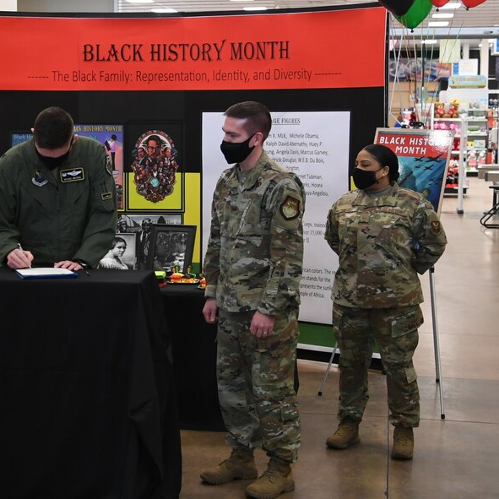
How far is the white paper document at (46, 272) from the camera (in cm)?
324.6
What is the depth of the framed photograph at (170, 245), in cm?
482.8
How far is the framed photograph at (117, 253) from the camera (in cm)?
498.8
